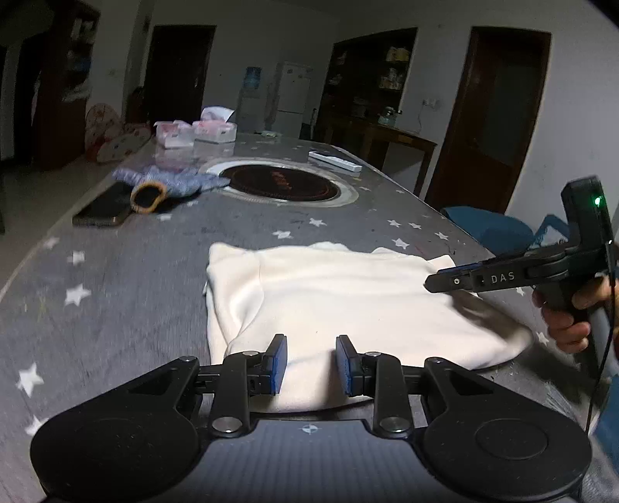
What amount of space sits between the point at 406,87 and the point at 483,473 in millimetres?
3430

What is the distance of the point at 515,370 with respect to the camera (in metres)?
0.212

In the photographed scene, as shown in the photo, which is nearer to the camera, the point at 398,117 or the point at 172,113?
the point at 398,117

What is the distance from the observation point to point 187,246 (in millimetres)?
276

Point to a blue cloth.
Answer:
[170,182]

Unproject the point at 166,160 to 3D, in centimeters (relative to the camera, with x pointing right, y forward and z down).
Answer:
(-31.9, 53.9, -24.6)

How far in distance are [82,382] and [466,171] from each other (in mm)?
2679

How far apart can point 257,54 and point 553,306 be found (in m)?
5.158

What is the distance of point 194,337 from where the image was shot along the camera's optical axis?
18.4 centimetres

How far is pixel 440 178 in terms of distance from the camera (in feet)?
7.600

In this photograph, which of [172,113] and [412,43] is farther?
[172,113]

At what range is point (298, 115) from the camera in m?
4.168

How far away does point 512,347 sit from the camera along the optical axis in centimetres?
20.0

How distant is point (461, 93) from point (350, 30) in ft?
9.297

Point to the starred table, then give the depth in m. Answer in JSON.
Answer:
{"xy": [135, 271], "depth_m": 0.225}

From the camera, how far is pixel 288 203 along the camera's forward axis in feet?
1.433

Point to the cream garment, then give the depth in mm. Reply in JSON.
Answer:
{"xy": [348, 302], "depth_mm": 222}

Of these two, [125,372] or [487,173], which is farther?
[487,173]

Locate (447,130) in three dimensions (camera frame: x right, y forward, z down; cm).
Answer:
(122.9, 215.8, -128.3)

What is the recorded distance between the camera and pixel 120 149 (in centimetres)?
252.1
